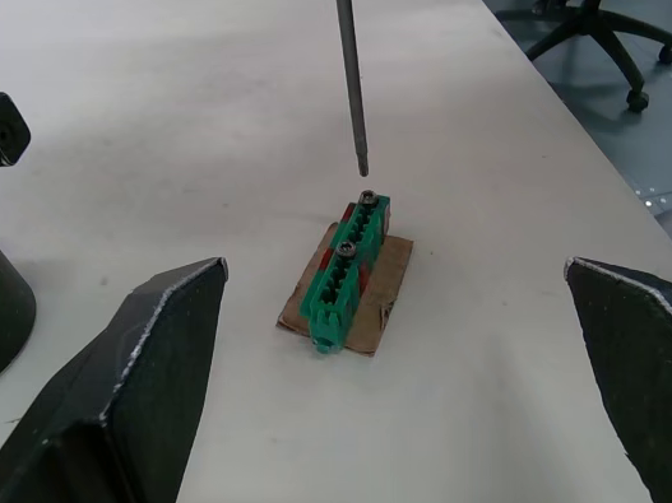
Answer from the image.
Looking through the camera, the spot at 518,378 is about 12.3 cm away.
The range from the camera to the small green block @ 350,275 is 13.1 cm.
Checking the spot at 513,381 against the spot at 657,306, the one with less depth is the spot at 657,306.
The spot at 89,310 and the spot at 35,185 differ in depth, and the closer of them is the spot at 89,310.
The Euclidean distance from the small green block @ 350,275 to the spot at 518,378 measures 4.9 cm.
